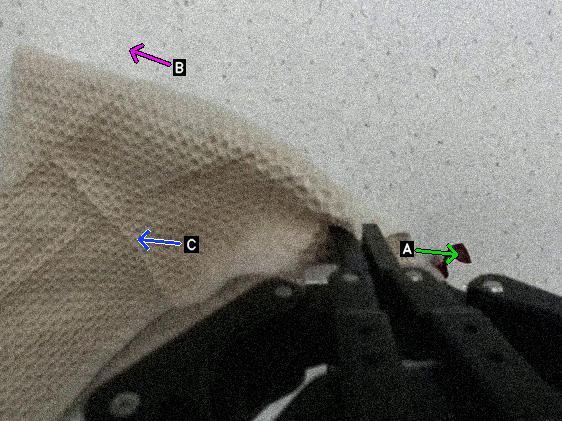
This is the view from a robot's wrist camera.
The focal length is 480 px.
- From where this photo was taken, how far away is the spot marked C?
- ~0.230 m
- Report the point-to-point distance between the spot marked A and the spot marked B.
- ~0.218 m
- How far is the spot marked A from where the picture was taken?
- ~0.292 m
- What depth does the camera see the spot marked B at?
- ~0.245 m
